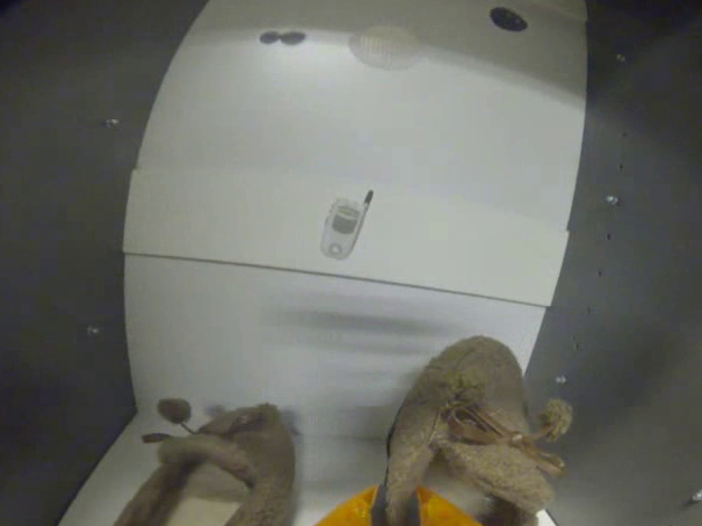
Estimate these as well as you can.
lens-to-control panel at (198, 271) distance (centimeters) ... control panel not found
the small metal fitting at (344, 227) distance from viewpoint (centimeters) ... 27
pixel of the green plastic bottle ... not in the image
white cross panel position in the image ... (461, 254)
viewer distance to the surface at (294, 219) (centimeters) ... 27
